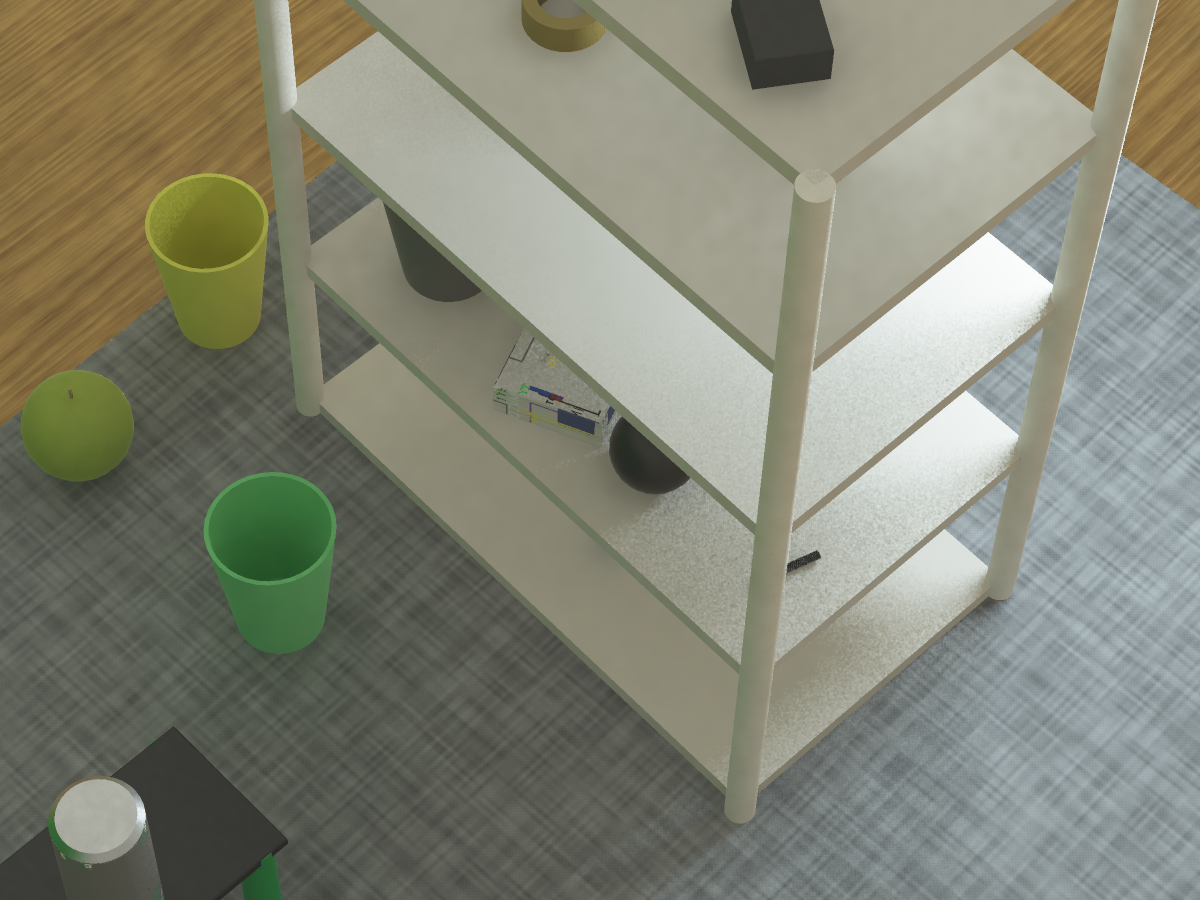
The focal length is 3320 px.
(1) For this image, determine the depth of the point at (629,466). (Unit: metres) Number only.
Solution: 2.02
(2) Is the block at (783,41) less than 0.8 m out from the lens?
Solution: Nope.
(3) Check whether the distance from the camera to the cup at (273,547) exceeds 1 m.
Solution: Yep.
(4) How far apart, point to point, are the cup at (273,547) and the block at (783,41) (metres)? Number only.
Solution: 0.72
(5) Estimate depth: the point at (345,529). (Unit: metres) Number only.
Solution: 2.24
